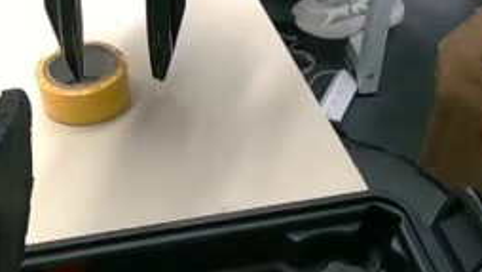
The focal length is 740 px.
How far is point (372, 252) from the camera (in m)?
0.31
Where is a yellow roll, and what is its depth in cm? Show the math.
Position in the image: (92, 101)
Opposite edges: (42, 95), (127, 74)
Apparent size = sqrt((127 - 42)^2 + (95 - 74)^2) = 88 px
Actual size ≈ 4.6 cm
Distance = focal length * actual size / apparent size = 740 * 4.6 / 88 = 38.7 cm
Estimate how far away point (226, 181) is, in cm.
36.1
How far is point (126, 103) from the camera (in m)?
0.41
